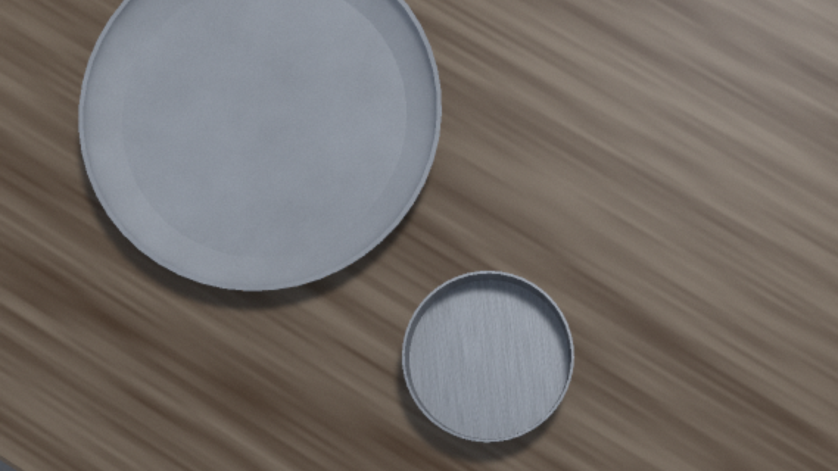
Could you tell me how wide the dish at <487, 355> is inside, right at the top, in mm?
approximately 66 millimetres

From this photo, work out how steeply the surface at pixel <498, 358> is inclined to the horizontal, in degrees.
approximately 0°

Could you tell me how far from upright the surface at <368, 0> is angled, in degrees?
approximately 66°

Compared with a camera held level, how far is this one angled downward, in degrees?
approximately 79°

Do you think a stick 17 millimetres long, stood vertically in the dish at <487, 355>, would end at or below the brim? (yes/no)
no

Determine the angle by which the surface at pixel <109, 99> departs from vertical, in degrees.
approximately 67°

